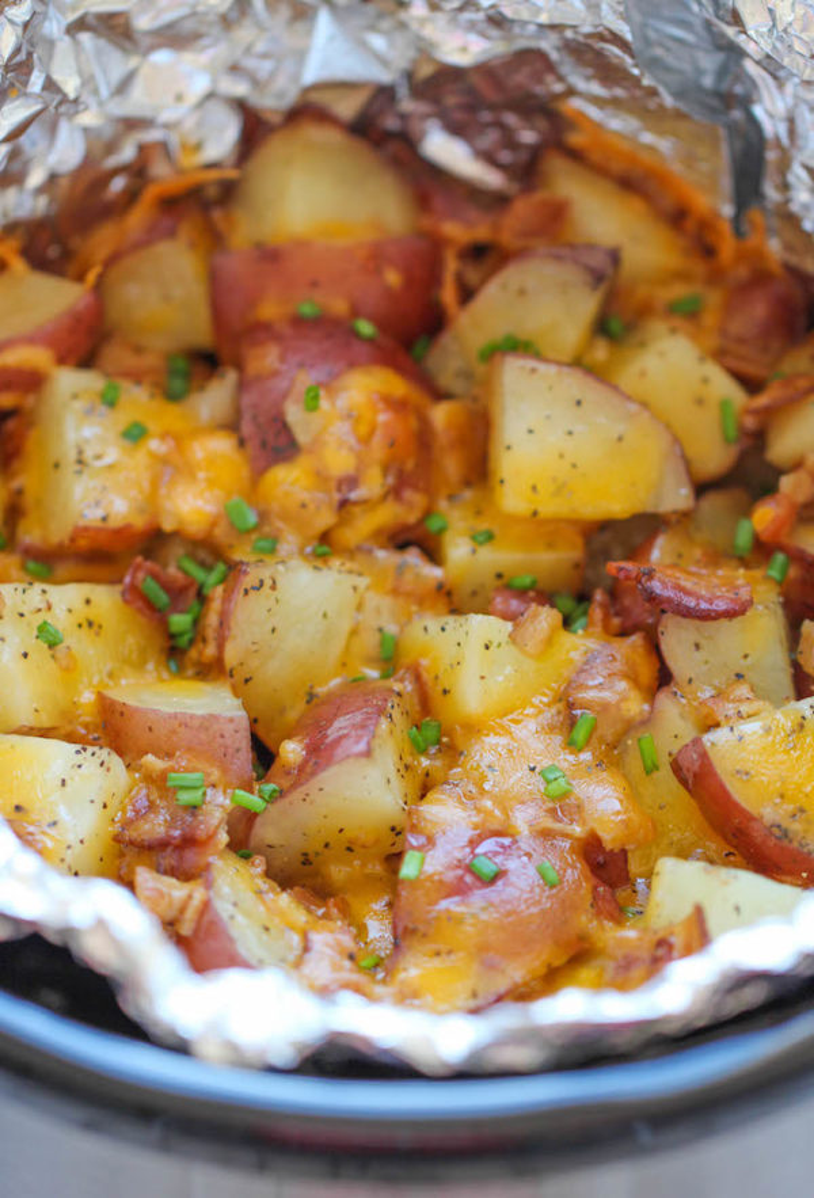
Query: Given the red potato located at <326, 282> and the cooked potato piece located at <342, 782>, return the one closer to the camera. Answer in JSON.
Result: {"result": "cooked potato piece"}
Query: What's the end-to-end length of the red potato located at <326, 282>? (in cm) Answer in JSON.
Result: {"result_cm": 4.1}
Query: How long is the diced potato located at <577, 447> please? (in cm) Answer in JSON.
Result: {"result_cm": 3.8}
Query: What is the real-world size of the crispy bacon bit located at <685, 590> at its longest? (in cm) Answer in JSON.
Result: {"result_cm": 2.4}
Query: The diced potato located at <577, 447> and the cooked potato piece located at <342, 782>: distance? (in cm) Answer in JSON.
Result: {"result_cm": 7.2}
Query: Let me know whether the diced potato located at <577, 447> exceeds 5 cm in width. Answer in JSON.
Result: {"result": false}
